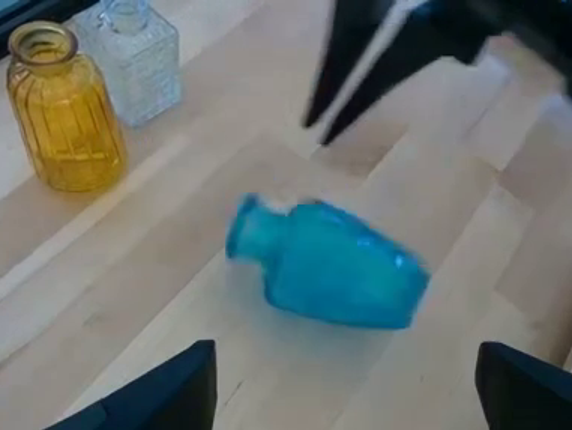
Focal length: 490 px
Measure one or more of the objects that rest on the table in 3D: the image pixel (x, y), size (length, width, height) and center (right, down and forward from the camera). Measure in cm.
1. amber glass bottle: [71, 133]; [5.5, 4.9, 10.9]; [-14.0, -5.7, 33.3] cm

